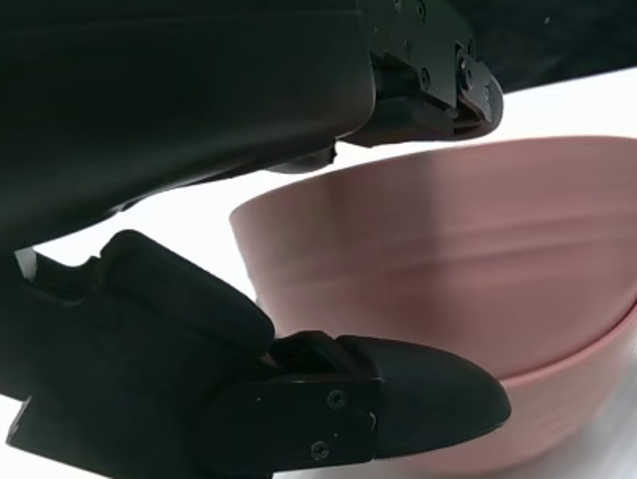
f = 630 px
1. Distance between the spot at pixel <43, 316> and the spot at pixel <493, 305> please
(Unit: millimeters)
87
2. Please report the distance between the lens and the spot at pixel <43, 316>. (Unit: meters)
0.083
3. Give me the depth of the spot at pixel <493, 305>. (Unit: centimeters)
13.2
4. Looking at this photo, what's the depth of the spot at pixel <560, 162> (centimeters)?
12.6
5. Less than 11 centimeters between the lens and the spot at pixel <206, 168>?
yes
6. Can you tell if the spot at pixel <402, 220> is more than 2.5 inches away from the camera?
yes
